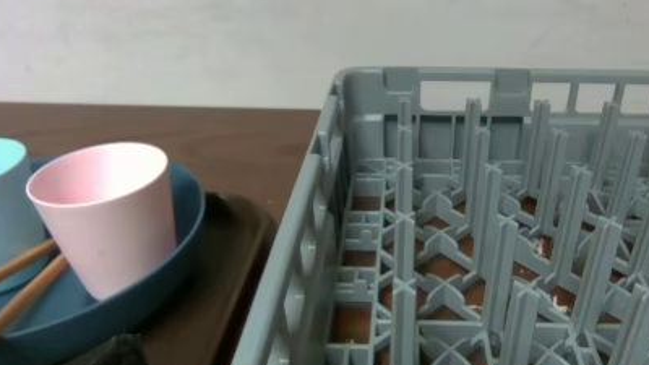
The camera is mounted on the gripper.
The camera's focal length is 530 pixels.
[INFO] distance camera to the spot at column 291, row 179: 486 mm
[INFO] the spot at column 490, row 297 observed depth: 294 mm
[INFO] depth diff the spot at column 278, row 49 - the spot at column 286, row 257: 358 mm
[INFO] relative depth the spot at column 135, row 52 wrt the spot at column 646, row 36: 114 mm
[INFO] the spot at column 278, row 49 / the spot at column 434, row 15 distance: 174 mm
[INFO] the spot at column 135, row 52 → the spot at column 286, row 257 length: 471 mm
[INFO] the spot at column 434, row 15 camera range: 543 mm
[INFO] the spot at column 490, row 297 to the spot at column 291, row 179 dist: 239 mm
